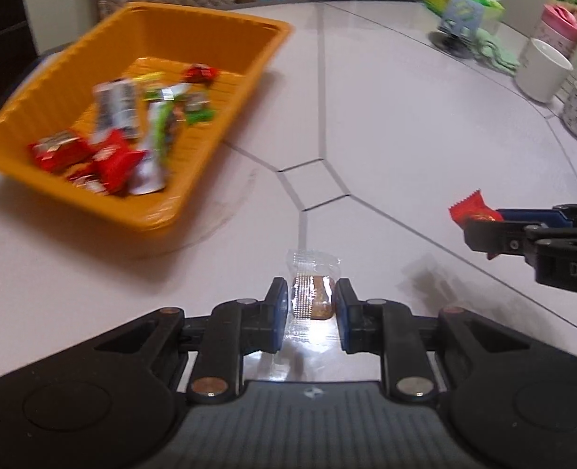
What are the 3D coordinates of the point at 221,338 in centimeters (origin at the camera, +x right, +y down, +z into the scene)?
(-1.7, 2.6, 8.3)

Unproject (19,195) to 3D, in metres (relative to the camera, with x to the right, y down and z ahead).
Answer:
(-0.257, -0.029, 0.260)

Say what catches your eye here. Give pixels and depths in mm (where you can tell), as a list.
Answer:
- white mug (543, 75): 399 mm
- clear-wrapped brown snack (311, 301)
- pale table (416, 129): 358 mm
- orange basket (247, 65)
- red candy (473, 209): 198 mm

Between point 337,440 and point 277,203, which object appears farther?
point 277,203

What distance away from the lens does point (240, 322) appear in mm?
93

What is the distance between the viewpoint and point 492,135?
0.37 meters

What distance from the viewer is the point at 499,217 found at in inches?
7.33

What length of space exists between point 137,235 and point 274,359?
0.14 metres

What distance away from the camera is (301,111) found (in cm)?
34.9

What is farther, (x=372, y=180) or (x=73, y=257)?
(x=372, y=180)

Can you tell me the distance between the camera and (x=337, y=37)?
0.45 m

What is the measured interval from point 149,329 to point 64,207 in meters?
0.23

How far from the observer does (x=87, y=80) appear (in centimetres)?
30.4

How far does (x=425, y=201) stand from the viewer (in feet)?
1.00

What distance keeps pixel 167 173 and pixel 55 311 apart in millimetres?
146

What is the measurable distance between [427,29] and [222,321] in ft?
2.09

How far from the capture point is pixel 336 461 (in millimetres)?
46

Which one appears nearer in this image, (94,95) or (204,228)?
(204,228)
